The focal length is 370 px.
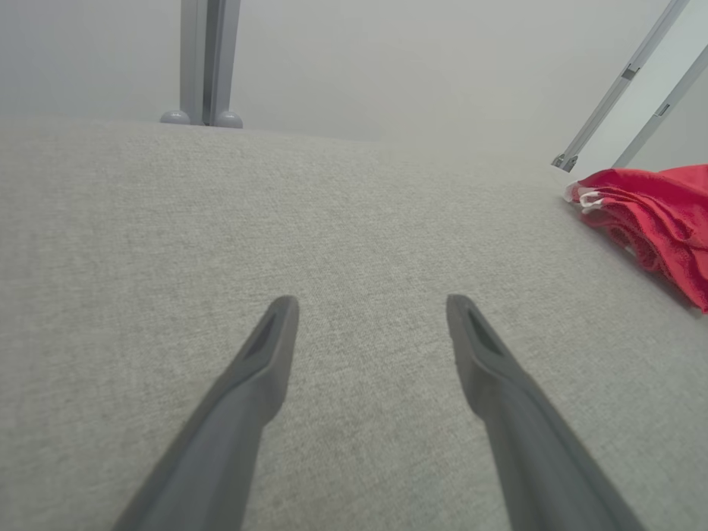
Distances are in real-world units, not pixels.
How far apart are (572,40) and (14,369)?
3.331ft

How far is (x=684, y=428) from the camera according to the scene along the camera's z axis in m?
0.183

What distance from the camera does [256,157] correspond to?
253 millimetres

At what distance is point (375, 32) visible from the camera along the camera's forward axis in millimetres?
589

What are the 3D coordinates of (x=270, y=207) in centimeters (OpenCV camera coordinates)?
(-4.5, -3.1, 20.8)

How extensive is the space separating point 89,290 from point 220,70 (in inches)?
19.58

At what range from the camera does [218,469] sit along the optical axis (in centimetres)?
6.3

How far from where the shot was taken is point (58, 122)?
0.222 metres

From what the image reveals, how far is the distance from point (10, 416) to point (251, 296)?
8.0 centimetres

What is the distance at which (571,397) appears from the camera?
0.562ft

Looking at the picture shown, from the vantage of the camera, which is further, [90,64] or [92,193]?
[90,64]

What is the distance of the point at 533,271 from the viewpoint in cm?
24.9

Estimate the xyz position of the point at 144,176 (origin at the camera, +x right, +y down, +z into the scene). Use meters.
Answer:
(-0.107, -0.046, 0.200)

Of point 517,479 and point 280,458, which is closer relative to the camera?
point 517,479

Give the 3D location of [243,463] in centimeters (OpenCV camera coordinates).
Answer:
(-2.1, 3.8, 7.1)

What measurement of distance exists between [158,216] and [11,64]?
0.422 m

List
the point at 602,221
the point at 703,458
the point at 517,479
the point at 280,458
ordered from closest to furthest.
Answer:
the point at 517,479 < the point at 280,458 < the point at 703,458 < the point at 602,221

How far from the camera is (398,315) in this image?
173 mm

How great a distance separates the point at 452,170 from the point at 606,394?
0.243 m

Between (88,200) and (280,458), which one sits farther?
(88,200)

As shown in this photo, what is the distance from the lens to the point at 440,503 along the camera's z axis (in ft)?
0.380

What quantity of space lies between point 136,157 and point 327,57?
1.524 ft

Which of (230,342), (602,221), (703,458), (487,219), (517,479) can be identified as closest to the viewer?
(517,479)
